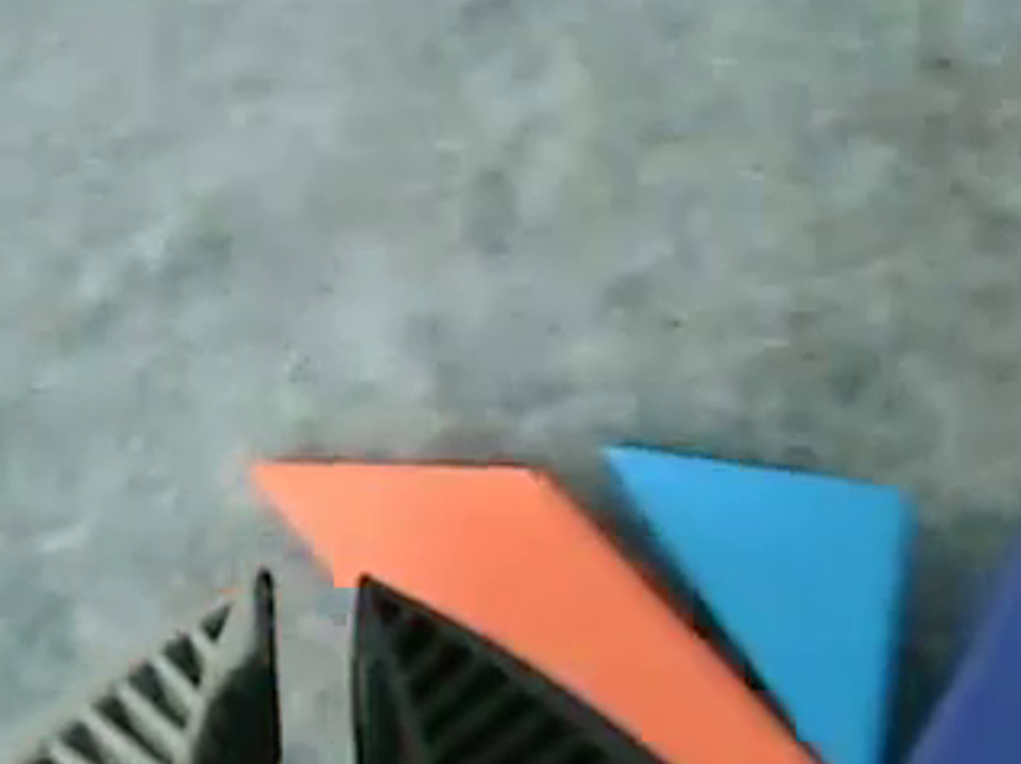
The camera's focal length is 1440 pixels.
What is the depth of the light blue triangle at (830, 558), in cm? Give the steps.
Actual span ≈ 2.4 cm
Opposite edges: (727, 636), (907, 501)
Apparent span = √((907 - 727)² + (636 - 501)²) = 225 px
Depth = focal length · actual span / apparent span = 1440 · 2.4 / 225 = 15.4 cm
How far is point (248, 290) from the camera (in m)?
0.183
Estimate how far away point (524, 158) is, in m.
0.183
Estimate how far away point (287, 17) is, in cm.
19.6
